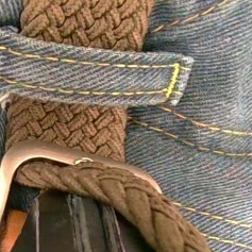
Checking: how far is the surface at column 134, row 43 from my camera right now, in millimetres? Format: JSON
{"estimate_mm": 96}
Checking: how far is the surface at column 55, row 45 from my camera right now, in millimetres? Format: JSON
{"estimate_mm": 87}
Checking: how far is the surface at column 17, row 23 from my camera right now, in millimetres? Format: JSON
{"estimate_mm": 91}
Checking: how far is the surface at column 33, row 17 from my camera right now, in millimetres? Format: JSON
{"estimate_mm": 88}
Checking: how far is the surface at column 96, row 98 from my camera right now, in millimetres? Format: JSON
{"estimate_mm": 93}
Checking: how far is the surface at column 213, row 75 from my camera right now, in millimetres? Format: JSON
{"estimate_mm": 114}
